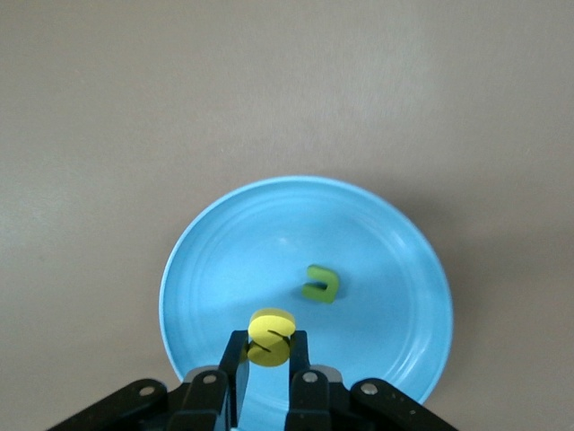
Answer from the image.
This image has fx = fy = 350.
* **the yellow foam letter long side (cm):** 2.6
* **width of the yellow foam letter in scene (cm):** 1.9
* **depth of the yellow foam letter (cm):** 15.2
